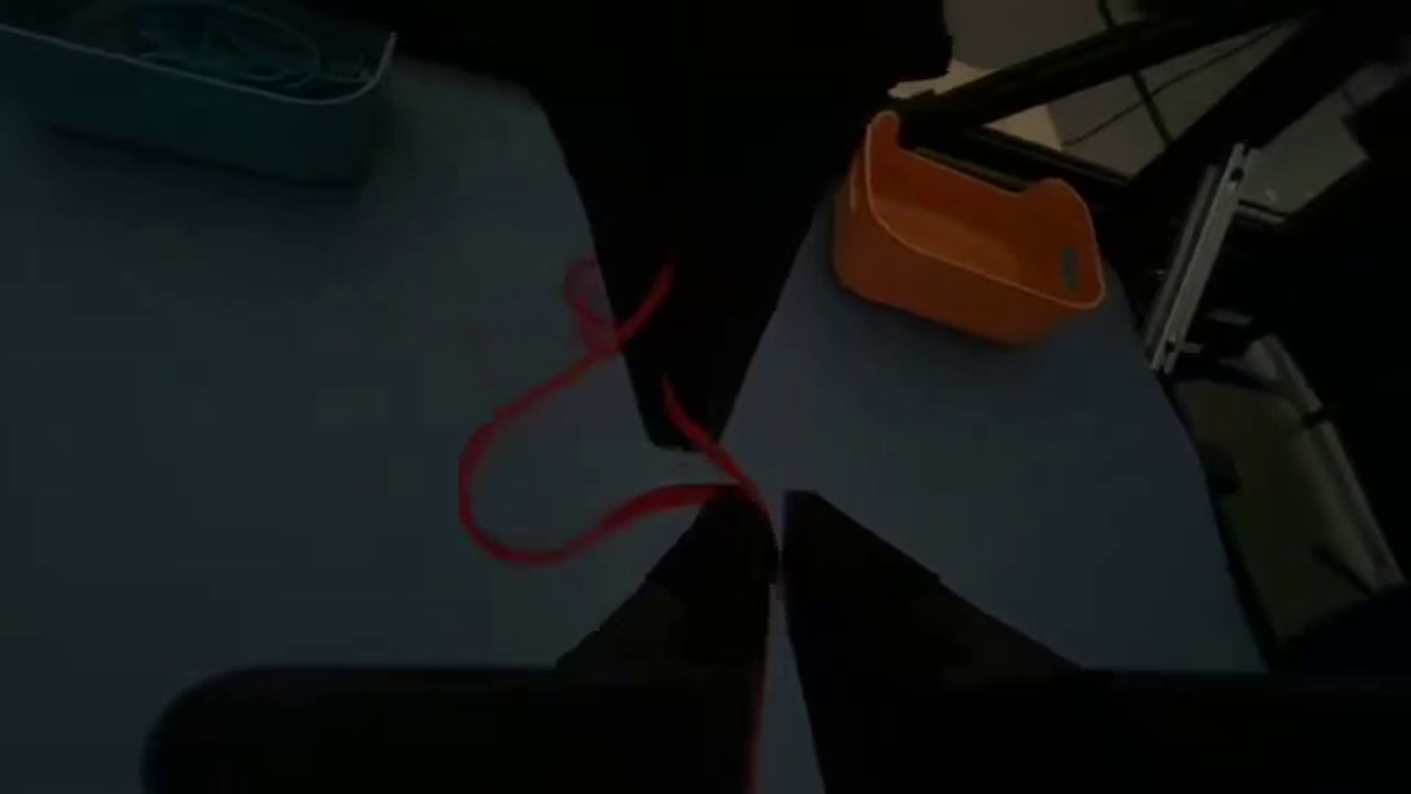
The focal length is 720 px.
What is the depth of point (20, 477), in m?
0.240
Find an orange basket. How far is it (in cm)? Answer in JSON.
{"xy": [997, 239], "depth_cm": 47.2}
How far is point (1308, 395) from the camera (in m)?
2.086
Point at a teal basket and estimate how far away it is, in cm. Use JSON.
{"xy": [84, 73], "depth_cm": 26.7}
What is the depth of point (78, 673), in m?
0.221
